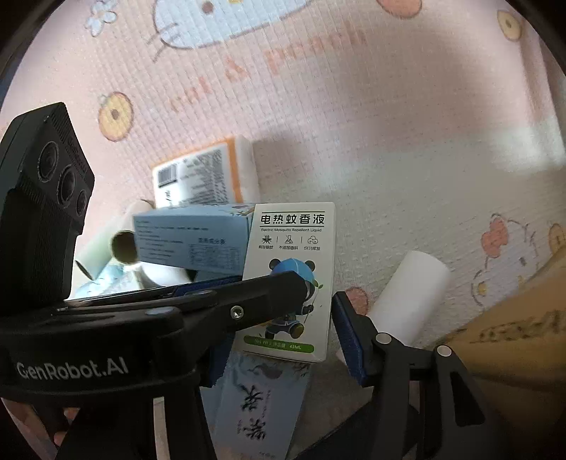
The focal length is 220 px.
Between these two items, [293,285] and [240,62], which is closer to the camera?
[293,285]

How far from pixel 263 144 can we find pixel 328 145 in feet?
0.193

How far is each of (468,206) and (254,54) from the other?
236mm

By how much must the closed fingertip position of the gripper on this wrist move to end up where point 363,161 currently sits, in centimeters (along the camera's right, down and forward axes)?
(6.6, -10.0, 3.7)

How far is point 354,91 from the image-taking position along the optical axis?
17.3cm

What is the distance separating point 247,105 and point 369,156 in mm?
120

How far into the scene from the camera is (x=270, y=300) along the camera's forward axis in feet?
0.284

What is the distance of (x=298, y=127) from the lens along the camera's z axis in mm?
184

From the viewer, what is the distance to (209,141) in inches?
7.34

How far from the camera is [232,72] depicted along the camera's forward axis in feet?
0.516

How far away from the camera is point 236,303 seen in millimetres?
76

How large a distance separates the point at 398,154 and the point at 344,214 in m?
0.076

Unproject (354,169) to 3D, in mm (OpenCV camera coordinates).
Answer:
(58, -56, 166)

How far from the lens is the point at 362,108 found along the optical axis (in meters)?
0.175

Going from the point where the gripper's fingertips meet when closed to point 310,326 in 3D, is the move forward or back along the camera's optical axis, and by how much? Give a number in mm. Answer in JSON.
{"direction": "back", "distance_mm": 28}

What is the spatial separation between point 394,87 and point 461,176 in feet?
0.380

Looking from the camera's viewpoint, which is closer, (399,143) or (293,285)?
(293,285)

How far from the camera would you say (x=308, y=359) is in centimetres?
9.6

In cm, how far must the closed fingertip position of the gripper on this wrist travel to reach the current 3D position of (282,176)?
10.1

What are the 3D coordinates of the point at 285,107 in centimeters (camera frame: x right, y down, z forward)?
(0.2, -12.4, 18.1)

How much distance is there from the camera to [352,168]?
16.7 cm

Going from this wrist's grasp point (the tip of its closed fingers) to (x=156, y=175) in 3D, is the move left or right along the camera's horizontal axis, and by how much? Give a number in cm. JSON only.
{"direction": "left", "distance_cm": 12.8}

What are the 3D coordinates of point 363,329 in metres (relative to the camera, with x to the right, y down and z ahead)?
(0.034, 0.039, 0.082)

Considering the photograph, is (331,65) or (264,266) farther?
(331,65)

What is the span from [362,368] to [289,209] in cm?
9.2
